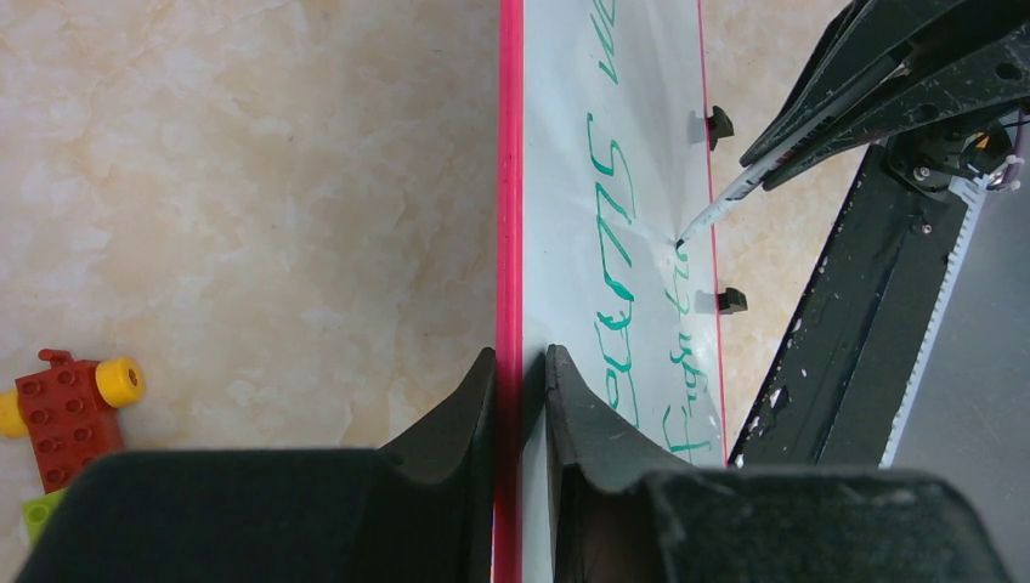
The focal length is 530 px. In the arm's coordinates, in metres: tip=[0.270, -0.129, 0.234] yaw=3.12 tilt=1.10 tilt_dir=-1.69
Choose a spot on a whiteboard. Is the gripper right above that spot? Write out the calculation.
Whiteboard: at (616, 290)
Going straight down, the gripper lands at: (524, 359)
Gap right in the image ≈ 0.045 m
Gap up in the image ≈ 0.032 m
Image right, in the arm's axes = (cos(yaw), sin(yaw)) = (cos(3.12), sin(3.12)) = (-1.000, 0.022)
Image up, in the arm's axes = (-sin(yaw), cos(yaw)) = (-0.022, -1.000)
Move = gap right × image right + gap up × image up = 0.045 × (-1.000, 0.022) + 0.032 × (-0.022, -1.000) = (-0.046, -0.031) m
New position = tip + move = (0.270, -0.129) + (-0.046, -0.031) = (0.224, -0.160) m
Distance to move = √((-0.046)² + (-0.031)²) = 0.055 m
Lined up (within 0.02 m)? 0.055 ≥ 0.02, so no
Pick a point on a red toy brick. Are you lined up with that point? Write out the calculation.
Red toy brick: at (69, 418)
Going straight down, the gripper lands at: (524, 359)
Gap right in the image ≈ -0.210 m
Gap up in the image ≈ -0.021 m
Image right, in the arm's axes = (cos(yaw), sin(yaw)) = (cos(3.12), sin(3.12)) = (-1.000, 0.022)
Image up, in the arm's axes = (-sin(yaw), cos(yaw)) = (-0.022, -1.000)
Move = gap right × image right + gap up × image up = -0.210 × (-1.000, 0.022) + (-0.021) × (-0.022, -1.000) = (0.210, 0.016) m
New position = tip + move = (0.270, -0.129) + (0.210, 0.016) = (0.480, -0.113) m
Distance to move = √(0.210² + 0.016²) = 0.211 m
Lined up (within 0.02 m)? 0.211 ≥ 0.02, so no
